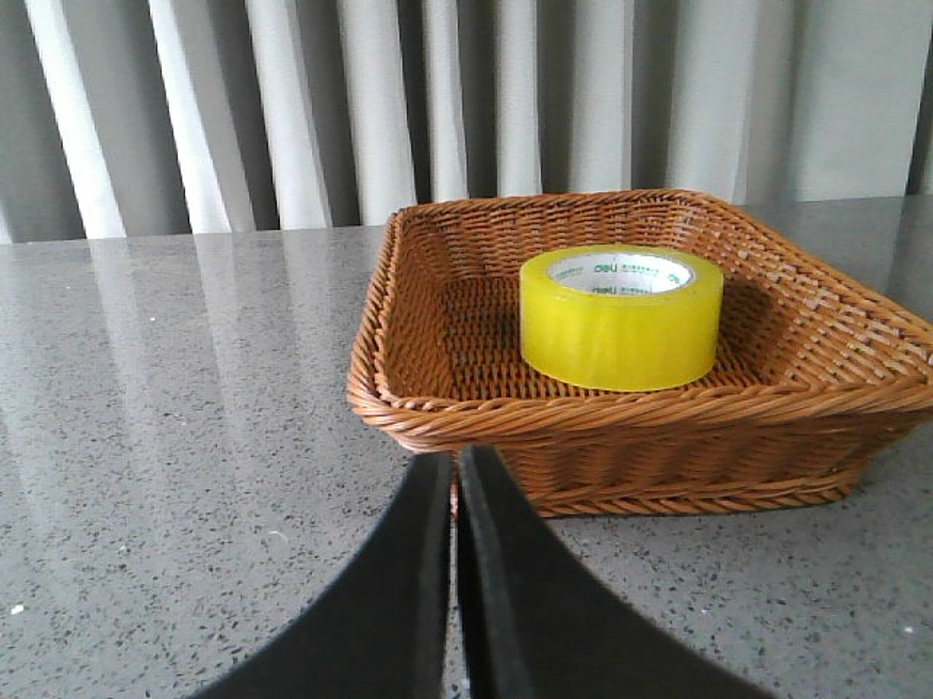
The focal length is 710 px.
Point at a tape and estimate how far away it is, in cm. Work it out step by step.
Pixel: (617, 316)
Endpoints: (521, 318), (717, 318)
Apparent size = 717 − 521 = 196 px
Physical size ≈ 10.4 cm
Depth = focal length × physical size / apparent size = 710 × 10.4 / 196 = 37.7 cm
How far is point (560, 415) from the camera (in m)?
0.250
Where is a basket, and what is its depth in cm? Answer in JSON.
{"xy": [821, 374], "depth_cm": 34.8}
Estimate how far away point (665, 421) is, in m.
0.248
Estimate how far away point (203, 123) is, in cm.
70.8
